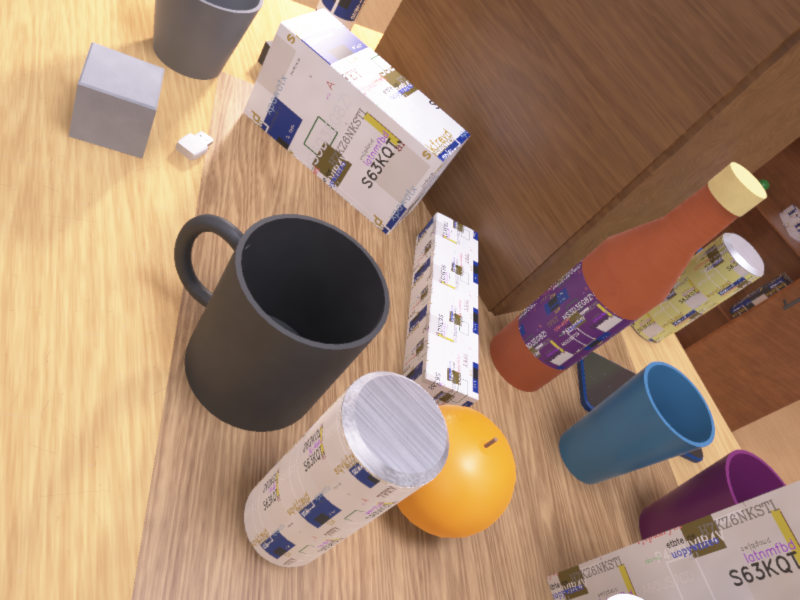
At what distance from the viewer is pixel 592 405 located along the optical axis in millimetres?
535

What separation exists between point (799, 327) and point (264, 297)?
1993 mm

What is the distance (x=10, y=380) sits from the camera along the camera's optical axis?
1.036 feet

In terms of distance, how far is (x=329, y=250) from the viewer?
1.204 ft

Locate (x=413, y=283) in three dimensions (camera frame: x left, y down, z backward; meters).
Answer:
(-0.011, -0.014, -0.514)

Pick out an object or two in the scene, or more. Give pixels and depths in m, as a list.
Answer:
- box [352, 118]: 0.490 m
- plug [194, 145]: 0.469 m

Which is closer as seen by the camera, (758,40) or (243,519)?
(243,519)

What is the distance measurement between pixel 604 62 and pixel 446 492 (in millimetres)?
322

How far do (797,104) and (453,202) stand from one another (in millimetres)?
276

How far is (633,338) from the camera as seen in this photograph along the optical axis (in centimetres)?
65.1

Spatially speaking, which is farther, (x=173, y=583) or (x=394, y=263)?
(x=394, y=263)

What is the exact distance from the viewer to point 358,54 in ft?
1.656

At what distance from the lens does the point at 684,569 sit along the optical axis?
1.093ft

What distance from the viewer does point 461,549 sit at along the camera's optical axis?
394mm

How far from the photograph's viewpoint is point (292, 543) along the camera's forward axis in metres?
0.302

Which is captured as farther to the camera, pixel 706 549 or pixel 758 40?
pixel 758 40

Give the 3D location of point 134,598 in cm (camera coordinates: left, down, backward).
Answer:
(12.7, 14.2, -28.8)

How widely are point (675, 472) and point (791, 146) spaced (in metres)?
2.073
